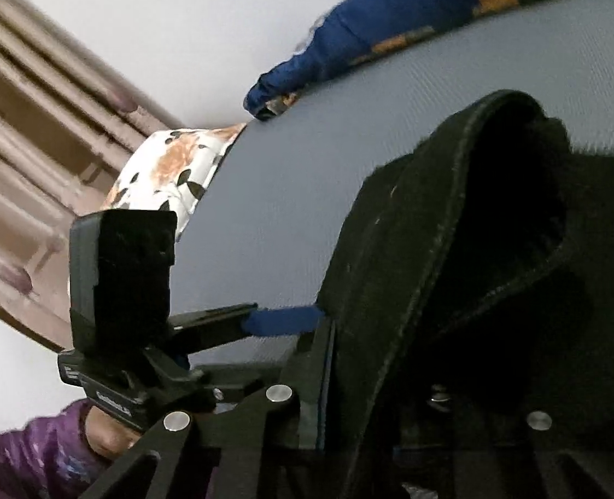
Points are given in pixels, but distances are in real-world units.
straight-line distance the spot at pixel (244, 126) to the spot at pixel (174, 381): 83.1 cm.
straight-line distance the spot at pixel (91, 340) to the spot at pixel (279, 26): 69.9 cm.
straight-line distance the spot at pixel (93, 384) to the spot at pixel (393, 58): 54.3 cm.
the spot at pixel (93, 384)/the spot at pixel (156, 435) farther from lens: The spot at pixel (93, 384).
